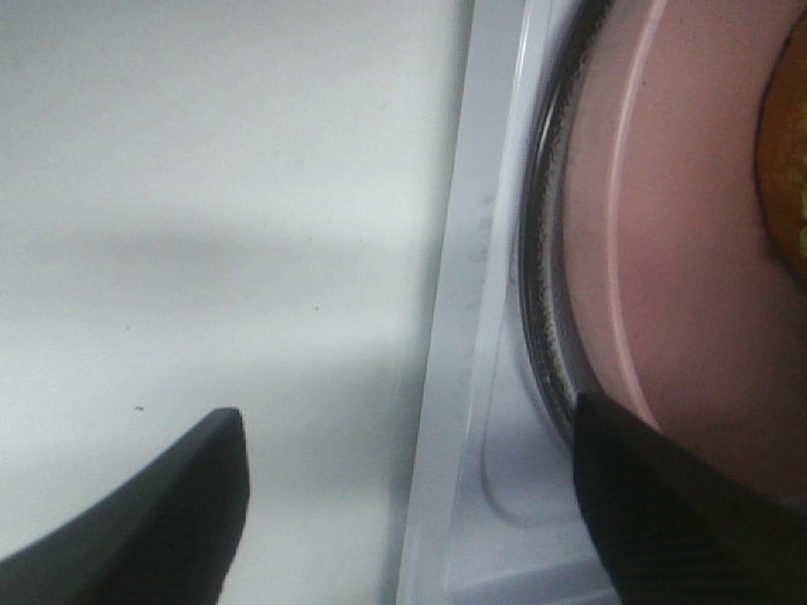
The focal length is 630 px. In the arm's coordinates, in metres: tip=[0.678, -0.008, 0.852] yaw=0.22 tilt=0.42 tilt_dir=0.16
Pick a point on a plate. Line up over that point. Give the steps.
Plate: at (681, 253)
Going straight down, the gripper lands at: (268, 262)
Error right in the picture ≈ 0.121 m
Error up in the picture ≈ 0.007 m
Picture right, in the arm's axes = (cos(yaw), sin(yaw)) = (cos(0.22), sin(0.22)) = (0.976, 0.218)
Picture up, in the arm's axes = (-sin(yaw), cos(yaw)) = (-0.218, 0.976)
Move = error right × picture right + error up × picture up = 0.121 × (0.976, 0.218) + 0.007 × (-0.218, 0.976) = (0.117, 0.033) m
Target = tip + move = (0.678, -0.008) + (0.117, 0.033) = (0.795, 0.025) m
Length of the move = √(0.117² + 0.033²) = 0.122 m
Already lined up (within 0.02 m)? 0.122 ≥ 0.02, so no
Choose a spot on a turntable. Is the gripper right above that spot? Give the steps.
Turntable: at (545, 289)
Going straight down, the gripper lands at: (268, 262)
Error right in the picture ≈ 0.069 m
Error up in the picture ≈ 0.002 m
Picture right, in the arm's axes = (cos(yaw), sin(yaw)) = (cos(0.22), sin(0.22)) = (0.976, 0.218)
Picture up, in the arm's axes = (-sin(yaw), cos(yaw)) = (-0.218, 0.976)
Move = error right × picture right + error up × picture up = 0.069 × (0.976, 0.218) + 0.002 × (-0.218, 0.976) = (0.067, 0.017) m
Target = tip + move = (0.678, -0.008) + (0.067, 0.017) = (0.745, 0.009) m
Length of the move = √(0.067² + 0.017²) = 0.069 m
Lined up (within 0.02 m)? 0.069 ≥ 0.02, so no
